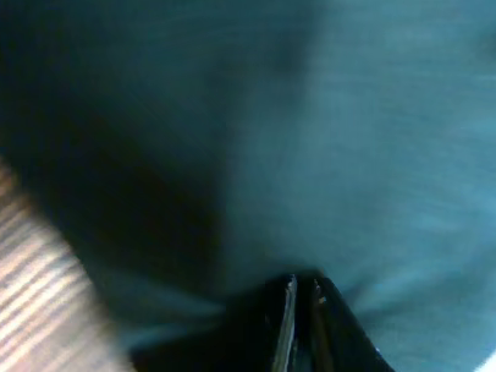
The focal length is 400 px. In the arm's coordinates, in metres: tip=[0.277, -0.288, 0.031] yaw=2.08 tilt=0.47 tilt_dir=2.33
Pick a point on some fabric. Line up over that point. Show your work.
Fabric: at (264, 96)
Spot straight below the gripper: (254, 227)
Gap right in the picture ≈ 0.005 m
Gap up in the picture ≈ 0.042 m
Picture right, in the arm's axes = (cos(yaw), sin(yaw)) = (cos(2.08), sin(2.08)) = (-0.487, 0.873)
Picture up, in the arm's axes = (-sin(yaw), cos(yaw)) = (-0.873, -0.487)
Move = gap right * picture right + gap up * picture up = 0.005 * (-0.487, 0.873) + 0.042 * (-0.873, -0.487) = (-0.039, -0.016) m
Target = tip + move = (0.277, -0.288) + (-0.039, -0.016) = (0.238, -0.304) m
Length of the move = sqrt((-0.039)^2 + (-0.016)^2) = 0.042 m
Lined up already (within 0.02 m)? 0.042 >= 0.02, so no
